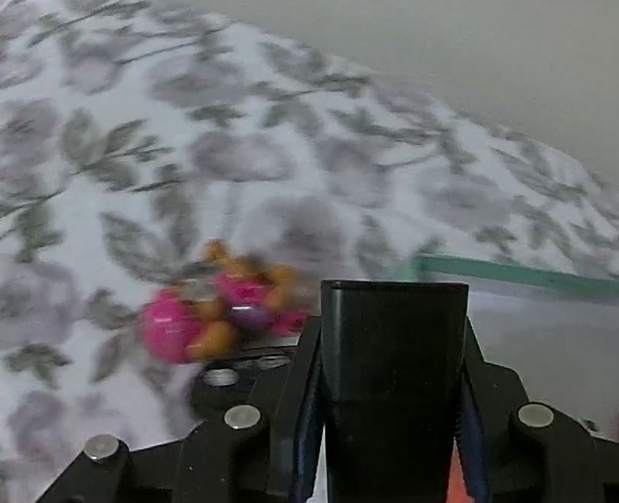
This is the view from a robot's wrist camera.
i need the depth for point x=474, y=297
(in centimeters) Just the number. 27.5
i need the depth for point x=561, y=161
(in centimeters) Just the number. 37.1
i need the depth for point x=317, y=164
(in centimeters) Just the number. 30.4
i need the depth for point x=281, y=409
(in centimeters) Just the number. 8.7
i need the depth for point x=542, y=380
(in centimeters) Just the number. 25.5
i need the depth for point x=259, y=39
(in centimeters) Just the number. 35.6
